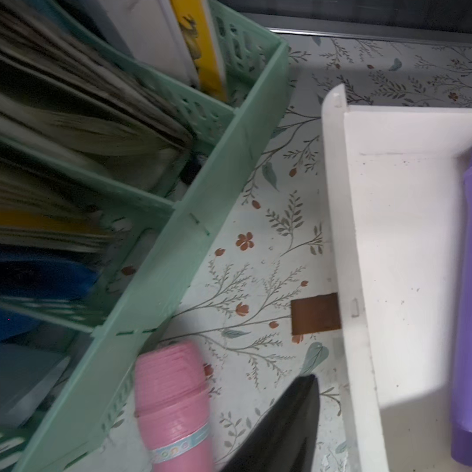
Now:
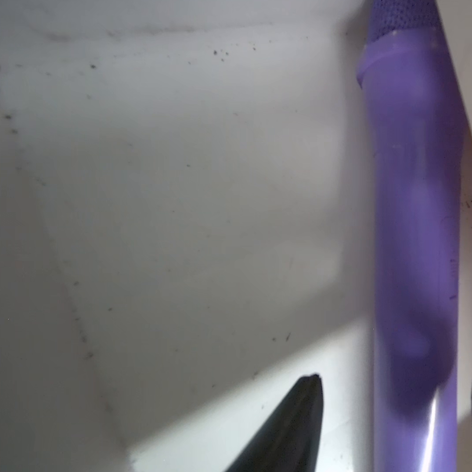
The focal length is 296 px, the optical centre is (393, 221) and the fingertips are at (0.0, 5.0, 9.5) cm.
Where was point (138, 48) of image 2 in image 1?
[382, 160]
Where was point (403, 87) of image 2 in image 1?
out of view
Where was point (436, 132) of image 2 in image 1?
out of view
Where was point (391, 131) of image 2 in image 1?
out of view
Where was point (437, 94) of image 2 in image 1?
out of view
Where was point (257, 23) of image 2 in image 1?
[425, 155]
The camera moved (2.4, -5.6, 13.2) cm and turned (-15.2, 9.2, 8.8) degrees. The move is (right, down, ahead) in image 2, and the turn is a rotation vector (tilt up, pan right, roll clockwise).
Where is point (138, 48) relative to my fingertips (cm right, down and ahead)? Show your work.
Match in image 1: (382, 160)
Lens distortion: small
Corrected for the turn = (382, 160) rotated by (15.2, -9.2, -8.8) degrees = (313, 76)
Disparity in x = 313 - 138 = 175 px
Pixels from centre = 313 - 393 = -80 px
Depth = (focal length * move right - pixels from centre * move ahead) / disparity = (296 * 2.4 - (-80) * 13.2) / 175 = (710.4 - (-1056)) / 175 = 1766.4 / 175 = 10.1 cm
Right of the camera: about -8.8 cm
Down from the camera: about -5.6 cm
Offset = (right, down, depth) - fingertips = (-8.8, -5.6, 10.1) - (0.0, 5.0, 9.5) = (-8.8, -10.6, 0.6) cm
Between the fingers? no
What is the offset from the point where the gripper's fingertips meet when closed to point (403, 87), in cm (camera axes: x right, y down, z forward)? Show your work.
Match in image 1: out of view, so can't triangulate
Depth: about 9.8 cm
Right of the camera: about 0.3 cm
Down from the camera: about -4.2 cm
Offset = (right, down, depth) - fingertips = (0.3, -4.2, 9.8) - (0.0, 5.0, 9.5) = (0.3, -9.2, 0.3) cm
Between the fingers? no
